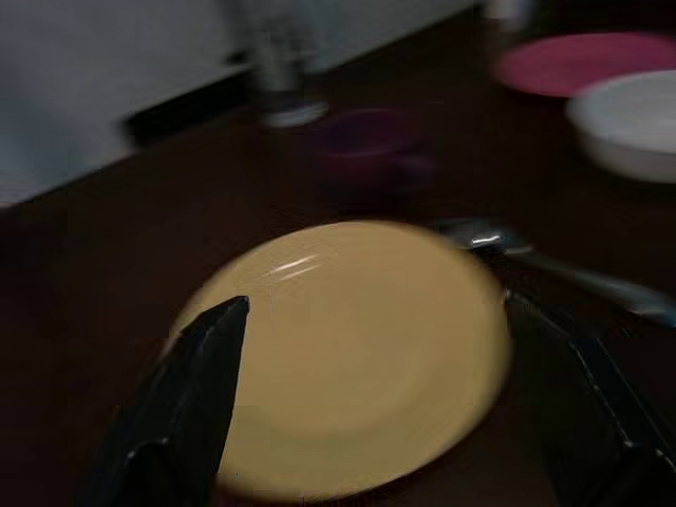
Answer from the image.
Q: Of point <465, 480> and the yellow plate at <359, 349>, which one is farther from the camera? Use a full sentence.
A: Checking the yellow plate at <359, 349> against point <465, 480>, the farther from the camera turns out to be the yellow plate at <359, 349>.
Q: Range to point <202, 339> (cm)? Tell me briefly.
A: The range from the camera to point <202, 339> is 8.3 cm.
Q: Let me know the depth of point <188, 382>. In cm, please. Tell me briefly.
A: In camera coordinates, point <188, 382> has a depth of 7.3 cm.
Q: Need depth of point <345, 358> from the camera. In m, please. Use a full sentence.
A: Seen from the camera, point <345, 358> lies at a depth of 0.277 m.
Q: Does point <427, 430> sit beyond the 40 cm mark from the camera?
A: no
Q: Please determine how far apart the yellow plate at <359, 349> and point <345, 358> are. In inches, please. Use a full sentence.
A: The yellow plate at <359, 349> and point <345, 358> sit about 0.4 in from each other.
